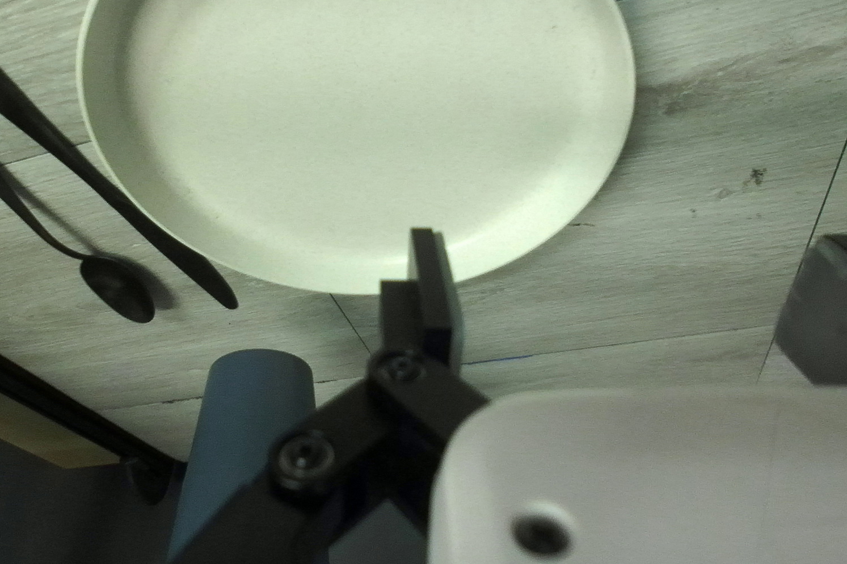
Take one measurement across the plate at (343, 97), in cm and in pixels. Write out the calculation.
True size ≈ 25.0 cm
Opposite edges: (87, 122), (628, 122)
Size in the image = 628 − 87 = 541 px
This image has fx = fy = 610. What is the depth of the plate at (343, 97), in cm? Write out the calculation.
Distance from the camera = focal length × true size / size in the image = 610 × 25.0 / 541 = 28.2 cm
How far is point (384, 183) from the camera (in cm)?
34.4
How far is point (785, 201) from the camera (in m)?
0.353
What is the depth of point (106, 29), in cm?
25.2
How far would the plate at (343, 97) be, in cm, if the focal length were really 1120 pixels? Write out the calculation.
Distance from the camera = focal length × true size / size in the image = 1120 × 25.0 / 541 = 51.8 cm
